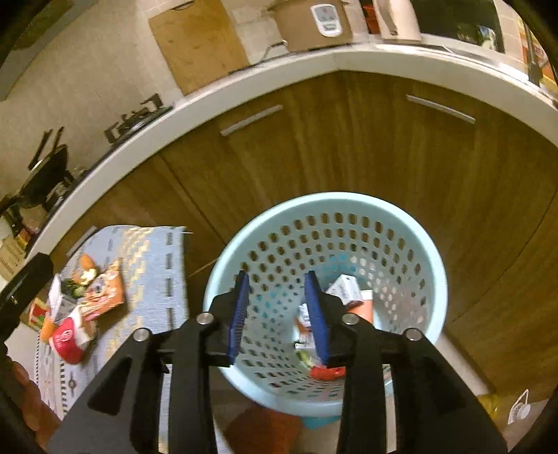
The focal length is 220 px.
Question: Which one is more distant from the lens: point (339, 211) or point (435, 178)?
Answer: point (435, 178)

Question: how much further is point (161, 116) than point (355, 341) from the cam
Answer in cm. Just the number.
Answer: 29.6

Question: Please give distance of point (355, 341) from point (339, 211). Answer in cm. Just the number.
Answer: 24.6

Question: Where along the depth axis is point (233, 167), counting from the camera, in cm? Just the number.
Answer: 46.2

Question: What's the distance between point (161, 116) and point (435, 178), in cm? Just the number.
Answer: 58.6

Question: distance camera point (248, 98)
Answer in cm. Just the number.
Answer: 37.0

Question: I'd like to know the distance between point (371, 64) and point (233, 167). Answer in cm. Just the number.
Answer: 37.5

